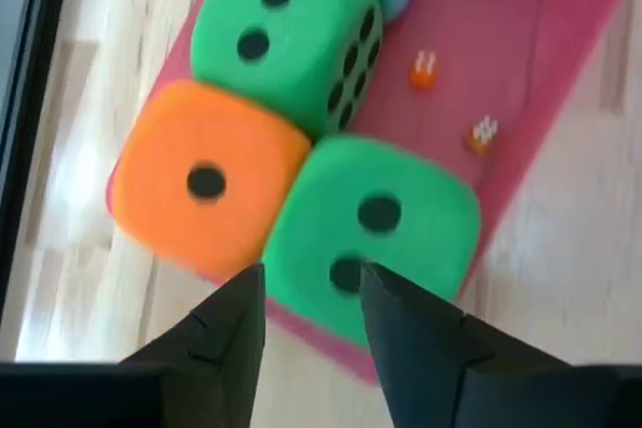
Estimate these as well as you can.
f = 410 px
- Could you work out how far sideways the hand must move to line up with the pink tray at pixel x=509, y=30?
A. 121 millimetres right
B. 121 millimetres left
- A
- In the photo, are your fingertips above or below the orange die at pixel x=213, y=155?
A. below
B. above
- A
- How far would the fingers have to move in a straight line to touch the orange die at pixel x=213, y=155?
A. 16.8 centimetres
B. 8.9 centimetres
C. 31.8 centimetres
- B
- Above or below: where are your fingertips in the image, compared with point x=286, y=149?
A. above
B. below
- B
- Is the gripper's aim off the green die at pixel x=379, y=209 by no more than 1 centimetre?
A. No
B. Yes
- A
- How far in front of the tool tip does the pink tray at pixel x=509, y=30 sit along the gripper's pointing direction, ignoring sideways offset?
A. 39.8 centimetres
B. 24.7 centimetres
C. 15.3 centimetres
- C
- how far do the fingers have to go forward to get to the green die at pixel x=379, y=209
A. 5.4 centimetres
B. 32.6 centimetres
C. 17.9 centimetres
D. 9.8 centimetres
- A
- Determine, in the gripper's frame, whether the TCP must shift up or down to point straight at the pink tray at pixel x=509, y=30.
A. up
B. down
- A
